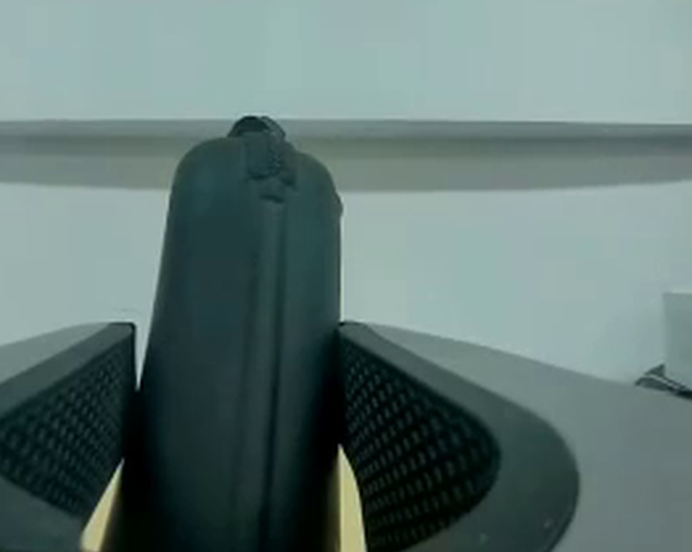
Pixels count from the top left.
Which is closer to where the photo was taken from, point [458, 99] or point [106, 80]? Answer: Point [106, 80]
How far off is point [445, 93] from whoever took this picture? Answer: 1.026 metres
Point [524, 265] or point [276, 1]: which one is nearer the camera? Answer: Point [276, 1]
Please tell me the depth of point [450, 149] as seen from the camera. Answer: 1.179 metres
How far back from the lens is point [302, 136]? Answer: 1.058 metres
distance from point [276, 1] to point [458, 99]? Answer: 0.594 metres
